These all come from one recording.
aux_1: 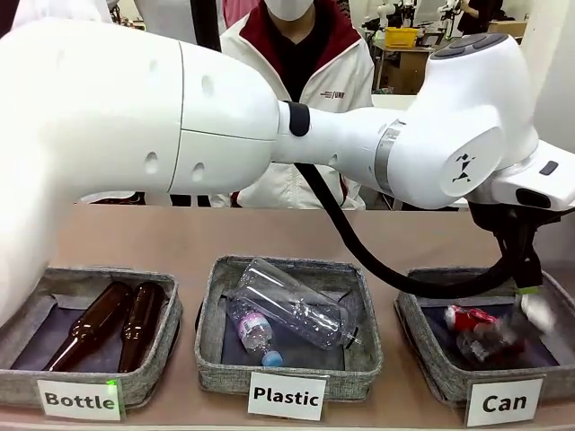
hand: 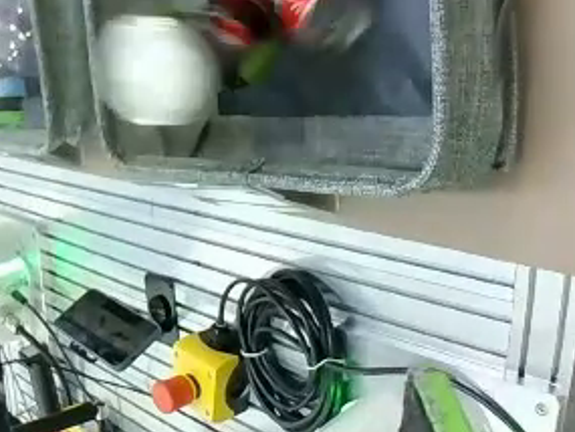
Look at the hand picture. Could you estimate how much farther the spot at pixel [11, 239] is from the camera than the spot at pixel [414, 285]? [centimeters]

49.1 cm

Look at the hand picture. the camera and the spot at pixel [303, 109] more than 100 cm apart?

no

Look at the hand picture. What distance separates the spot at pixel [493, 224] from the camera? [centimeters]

40.8 cm

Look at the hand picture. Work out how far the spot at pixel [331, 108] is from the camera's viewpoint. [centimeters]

46.6 cm

